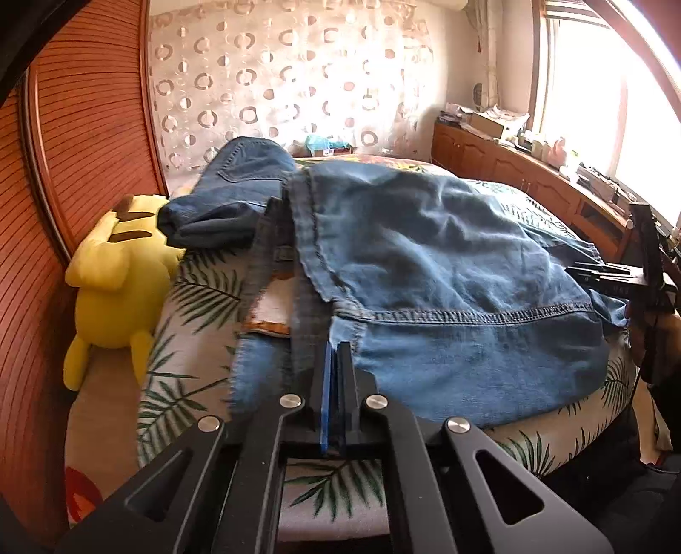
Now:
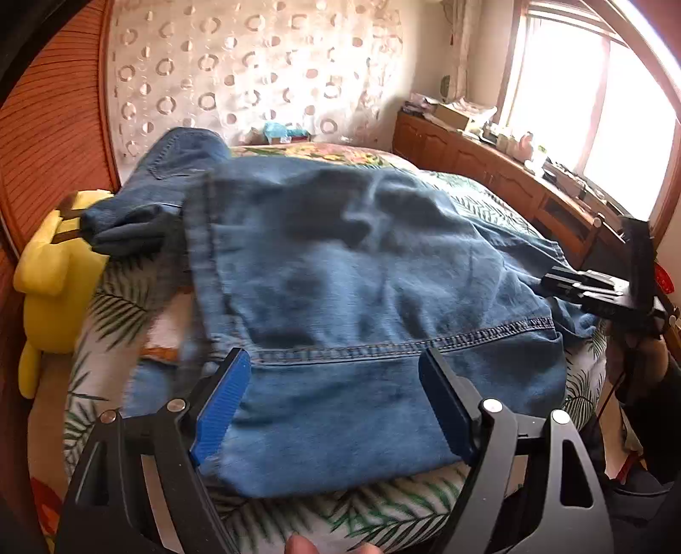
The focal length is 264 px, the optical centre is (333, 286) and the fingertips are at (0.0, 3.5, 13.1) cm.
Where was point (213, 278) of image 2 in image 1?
[318, 259]
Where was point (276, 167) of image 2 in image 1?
[361, 168]
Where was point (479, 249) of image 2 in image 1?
[528, 246]
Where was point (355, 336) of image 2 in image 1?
[443, 305]
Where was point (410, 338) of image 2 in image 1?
[484, 312]
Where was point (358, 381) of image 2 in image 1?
[450, 340]
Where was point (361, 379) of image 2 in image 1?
[452, 338]
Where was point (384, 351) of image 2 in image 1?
[467, 318]
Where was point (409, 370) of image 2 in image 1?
[487, 335]
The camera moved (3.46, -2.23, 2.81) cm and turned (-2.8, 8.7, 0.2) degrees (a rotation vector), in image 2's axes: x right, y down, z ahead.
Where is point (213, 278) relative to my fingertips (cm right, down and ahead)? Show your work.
Same point in image 1: (318, 259)
Lens distortion: too large to triangulate
Depth by eye ≈ 15.0 cm
Right of the camera ≈ -7.3 cm
Down from the camera ≈ -0.5 cm
Offset = (right, down, depth) - fingertips = (-7.3, -0.5, 15.0) - (0.0, 3.5, 13.1) = (-7.3, -4.0, 1.9) cm
Would closing now pinch that exact spot? no
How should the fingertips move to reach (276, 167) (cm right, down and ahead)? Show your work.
Same point in image 1: (361, 168)
Lens distortion: too large to triangulate
Depth by eye ≈ 17.1 cm
Right of the camera ≈ -4.0 cm
Down from the camera ≈ -8.5 cm
Offset = (right, down, depth) - fingertips = (-4.0, -8.5, 17.1) - (0.0, 3.5, 13.1) = (-4.0, -12.0, 4.0) cm
Would closing now pinch that exact spot? no
